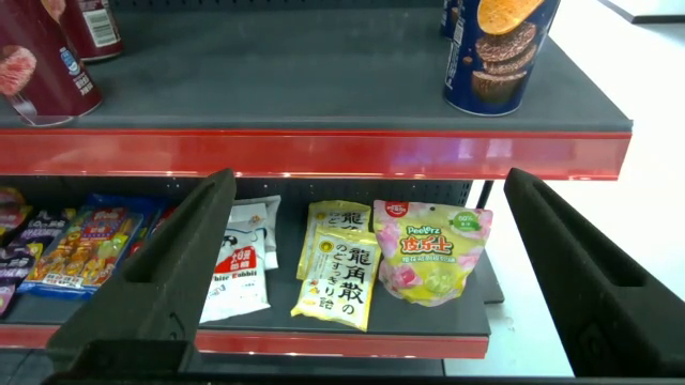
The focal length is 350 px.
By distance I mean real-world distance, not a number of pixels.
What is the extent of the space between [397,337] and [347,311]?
0.335 feet

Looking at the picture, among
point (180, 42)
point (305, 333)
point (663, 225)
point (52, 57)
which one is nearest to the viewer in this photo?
point (52, 57)

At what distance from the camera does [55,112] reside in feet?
0.943

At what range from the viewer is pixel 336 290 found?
2.103 ft

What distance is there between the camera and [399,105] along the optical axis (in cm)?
30.5

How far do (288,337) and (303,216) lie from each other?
27.0 cm

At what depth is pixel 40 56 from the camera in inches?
10.35

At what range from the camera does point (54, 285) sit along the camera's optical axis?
0.639 metres

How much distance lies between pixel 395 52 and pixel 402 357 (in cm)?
53.9

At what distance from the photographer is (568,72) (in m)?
0.336

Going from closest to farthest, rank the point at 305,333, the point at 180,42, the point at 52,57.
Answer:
the point at 52,57, the point at 180,42, the point at 305,333

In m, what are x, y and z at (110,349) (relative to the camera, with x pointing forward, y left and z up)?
(0.063, 0.041, -0.028)

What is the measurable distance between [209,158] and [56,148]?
0.425ft

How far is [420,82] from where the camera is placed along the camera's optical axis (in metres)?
0.335

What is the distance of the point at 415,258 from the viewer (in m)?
0.596

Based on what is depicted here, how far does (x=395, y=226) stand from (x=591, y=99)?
32.6 cm

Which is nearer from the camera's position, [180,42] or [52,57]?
[52,57]

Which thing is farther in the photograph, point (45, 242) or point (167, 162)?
point (45, 242)

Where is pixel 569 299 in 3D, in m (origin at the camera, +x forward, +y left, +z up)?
(0.090, -0.059, -0.028)

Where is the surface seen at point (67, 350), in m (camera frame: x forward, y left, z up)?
(0.062, 0.048, -0.028)

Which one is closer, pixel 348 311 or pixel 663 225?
pixel 348 311

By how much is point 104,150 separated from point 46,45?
0.276ft

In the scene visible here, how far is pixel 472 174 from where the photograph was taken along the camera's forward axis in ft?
0.984
